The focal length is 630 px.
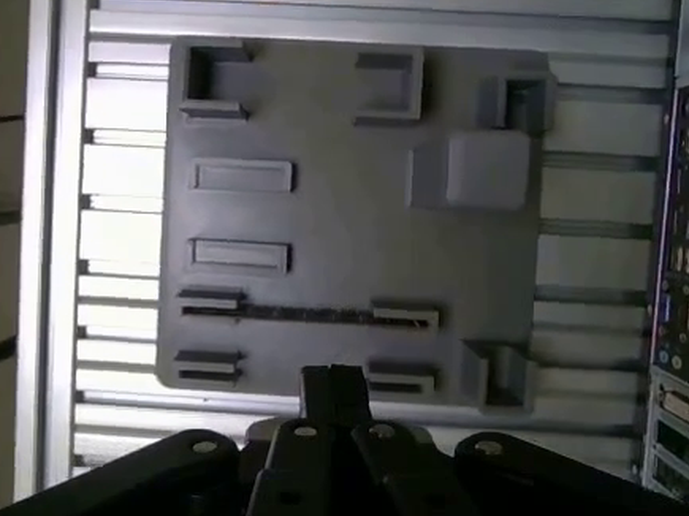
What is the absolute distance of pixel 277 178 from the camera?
35.0cm

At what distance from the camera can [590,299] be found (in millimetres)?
384

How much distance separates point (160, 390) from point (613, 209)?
0.29 meters

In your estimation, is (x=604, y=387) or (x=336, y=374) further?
(x=604, y=387)

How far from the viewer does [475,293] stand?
37.2 centimetres

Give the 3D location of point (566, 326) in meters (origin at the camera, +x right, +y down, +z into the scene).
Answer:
(0.129, 0.040, 0.383)

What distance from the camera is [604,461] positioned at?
39.5 cm

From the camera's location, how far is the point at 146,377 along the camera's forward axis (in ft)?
1.22

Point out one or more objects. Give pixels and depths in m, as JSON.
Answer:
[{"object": "grey tray", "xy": [328, 206], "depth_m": 0.359}]

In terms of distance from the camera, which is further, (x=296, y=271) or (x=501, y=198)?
(x=296, y=271)

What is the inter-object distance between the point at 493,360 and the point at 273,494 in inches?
11.29

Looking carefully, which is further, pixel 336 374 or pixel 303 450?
pixel 336 374

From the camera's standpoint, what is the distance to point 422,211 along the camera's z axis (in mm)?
364

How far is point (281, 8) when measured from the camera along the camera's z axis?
1.160 ft

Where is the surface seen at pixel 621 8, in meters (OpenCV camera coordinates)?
(0.158, -0.143, 0.364)

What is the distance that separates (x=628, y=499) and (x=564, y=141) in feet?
0.99

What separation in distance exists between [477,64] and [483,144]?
0.15m

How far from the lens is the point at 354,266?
0.36 m
